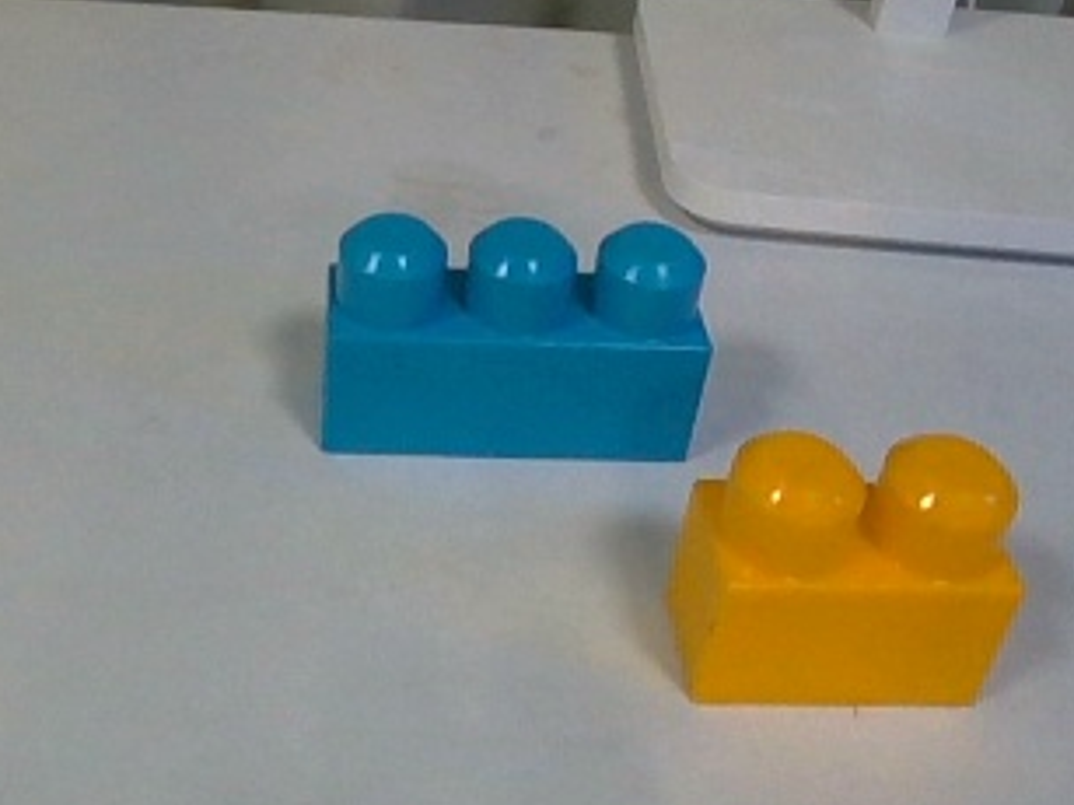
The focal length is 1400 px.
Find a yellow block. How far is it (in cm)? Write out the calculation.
Pixel: (830, 586)
Edges: (673, 570), (1016, 570)
Apparent span = 1016 - 673 = 343 px
Actual span ~ 7.0 cm
Depth = focal length * actual span / apparent span = 1400 * 7.0 / 343 = 28.6 cm
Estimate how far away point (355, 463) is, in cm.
36.0
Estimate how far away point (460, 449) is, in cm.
36.2
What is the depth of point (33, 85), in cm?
52.2
